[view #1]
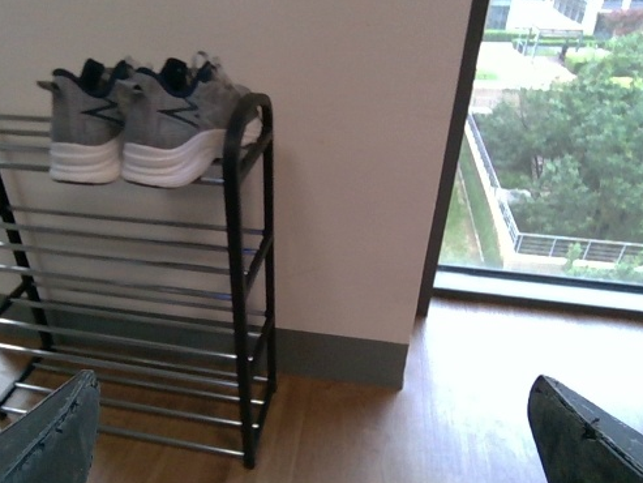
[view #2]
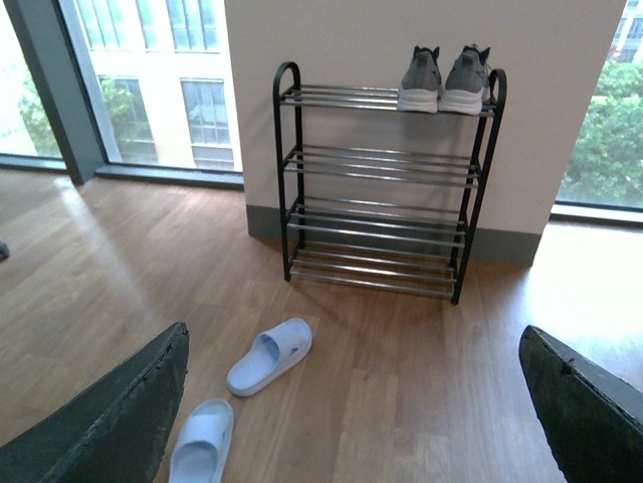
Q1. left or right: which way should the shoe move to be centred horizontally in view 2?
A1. Left

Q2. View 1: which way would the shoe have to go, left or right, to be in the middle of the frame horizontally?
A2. Right

